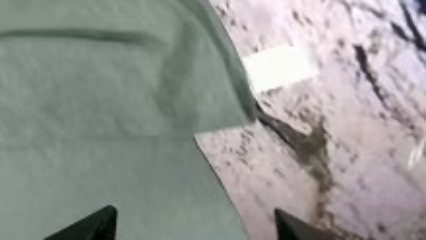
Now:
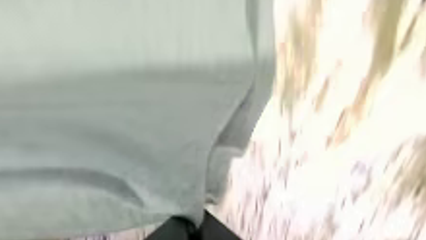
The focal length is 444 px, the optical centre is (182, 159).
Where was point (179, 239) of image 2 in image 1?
on the gripper
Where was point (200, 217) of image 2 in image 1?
on the gripper
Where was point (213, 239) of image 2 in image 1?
on the gripper
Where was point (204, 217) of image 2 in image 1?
on the gripper
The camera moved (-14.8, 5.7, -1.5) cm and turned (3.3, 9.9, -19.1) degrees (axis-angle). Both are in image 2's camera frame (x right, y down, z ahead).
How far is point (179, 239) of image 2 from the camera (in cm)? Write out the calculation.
Match in image 1: it moves with the camera, so can't triangulate
Estimated depth ≈ 13.3 cm
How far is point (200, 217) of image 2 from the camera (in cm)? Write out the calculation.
Match in image 1: it moves with the camera, so can't triangulate
Estimated depth ≈ 15.3 cm
